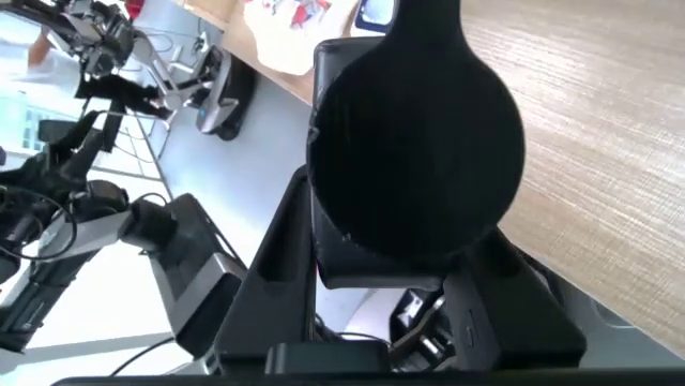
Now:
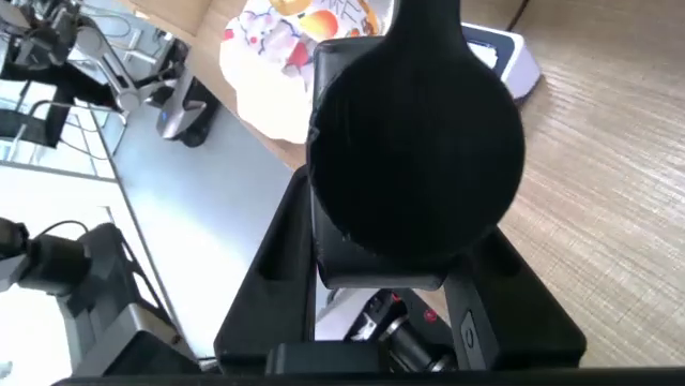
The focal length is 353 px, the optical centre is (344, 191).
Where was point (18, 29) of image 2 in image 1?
[90, 40]
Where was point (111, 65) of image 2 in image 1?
[159, 72]
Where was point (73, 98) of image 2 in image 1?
[125, 108]
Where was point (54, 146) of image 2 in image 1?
[109, 151]
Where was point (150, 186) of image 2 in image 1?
[191, 180]
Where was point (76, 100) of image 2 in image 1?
[127, 109]
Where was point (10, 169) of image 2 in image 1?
hidden
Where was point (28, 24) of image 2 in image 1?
[98, 35]
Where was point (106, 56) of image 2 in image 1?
[155, 63]
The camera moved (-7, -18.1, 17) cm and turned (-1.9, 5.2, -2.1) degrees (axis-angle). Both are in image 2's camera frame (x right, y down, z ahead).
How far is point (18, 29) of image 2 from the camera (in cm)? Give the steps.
Same point in image 1: (90, 40)
Lens distortion: small
With the camera's turn undone = (90, 40) rotated by (1.9, -5.2, 2.1) degrees = (40, 3)
Parallax in y = 3 − 29 = -26 px
Pixels from centre = 3 − 191 = -188 px
Depth = (focal length × move down − pixels from centre × move ahead) ÷ parallax = (353 × (-18.1) − (-188) × 17) ÷ (-26) = (-6389.3 − (-3196)) ÷ (-26) = -3193.3 ÷ (-26) = 122.8 cm
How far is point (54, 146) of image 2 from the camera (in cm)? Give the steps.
Same point in image 1: (109, 151)
Lens distortion: small
With the camera's turn undone = (109, 151) rotated by (1.9, -5.2, 2.1) degrees = (60, 126)
Parallax in y = 126 − 146 = -20 px
Pixels from centre = 126 − 191 = -65 px
Depth = (focal length × move down − pixels from centre × move ahead) ÷ parallax = (353 × (-18.1) − (-65) × 17) ÷ (-20) = (-6389.3 − (-1105)) ÷ (-20) = -5284.3 ÷ (-20) = 264.2 cm
